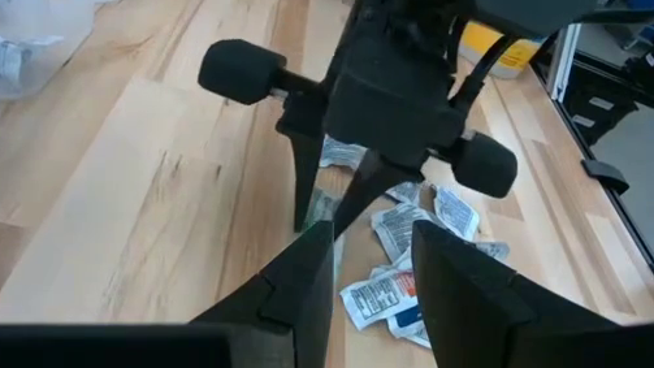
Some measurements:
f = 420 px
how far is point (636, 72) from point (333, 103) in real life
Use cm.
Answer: Close to 76.6 cm.
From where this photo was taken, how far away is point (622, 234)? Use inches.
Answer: Roughly 16.6 in from the viewpoint.
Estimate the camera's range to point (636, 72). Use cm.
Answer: 70.4 cm or so.
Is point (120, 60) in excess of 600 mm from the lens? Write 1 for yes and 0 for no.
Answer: 0
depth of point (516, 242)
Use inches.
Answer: The depth is 14.0 in.
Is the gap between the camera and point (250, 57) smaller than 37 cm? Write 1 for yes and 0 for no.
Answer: 1
